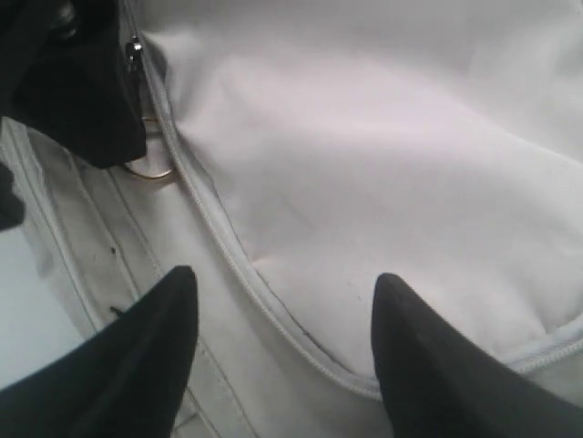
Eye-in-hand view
estimated 3D distance, the spot at pixel x=469, y=184 to the spot at pixel x=494, y=32:
3 inches
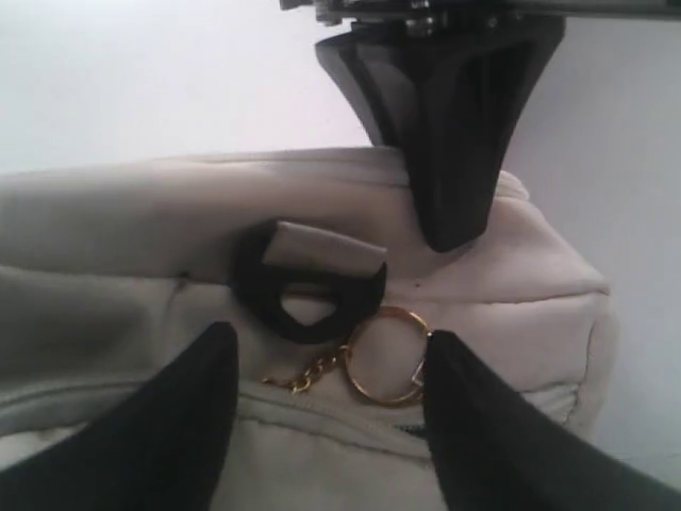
estimated 3D distance, the spot at pixel x=244, y=37 to the spot at pixel x=613, y=127:
26 inches
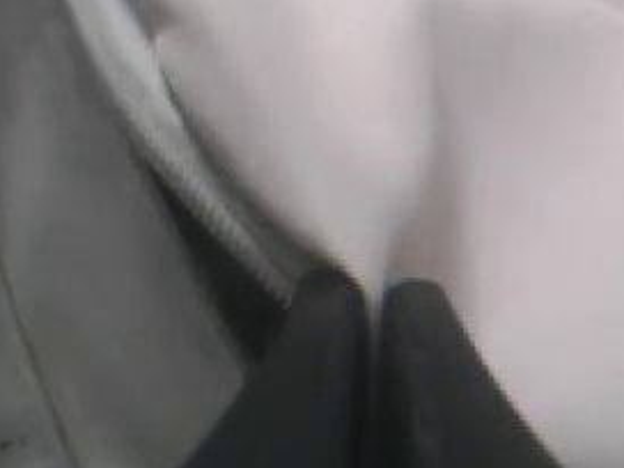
estimated 3D distance, the spot at pixel x=609, y=230 to the spot at pixel x=537, y=333:
1 inch
